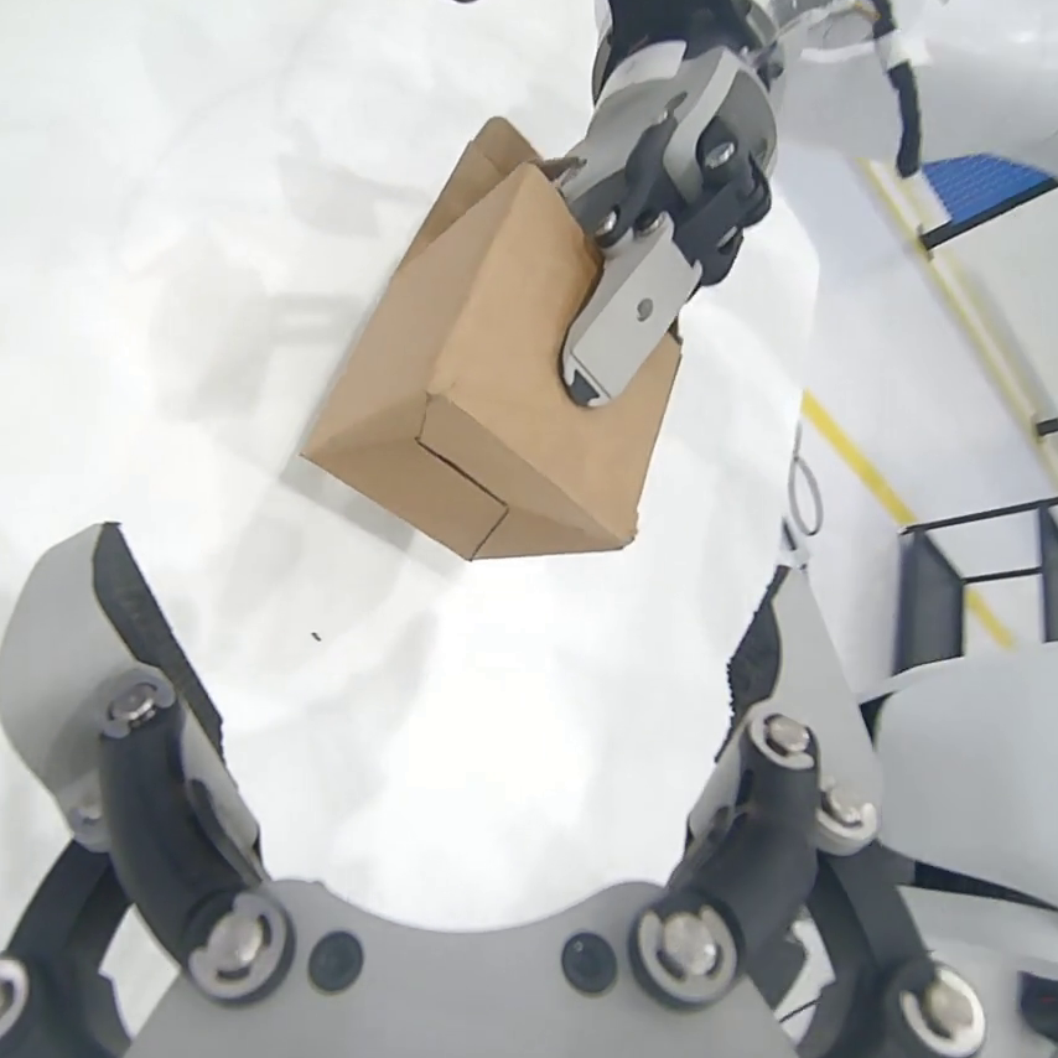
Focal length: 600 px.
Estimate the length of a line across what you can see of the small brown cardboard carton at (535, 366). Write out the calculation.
True size ≈ 10.2 cm
Edge pixels: (438, 540), (599, 254)
Apparent size = √((599 − 438)² + (540 − 254)²) = 328 px
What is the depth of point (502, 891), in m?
0.25
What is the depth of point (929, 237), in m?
2.58
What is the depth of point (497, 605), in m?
0.28
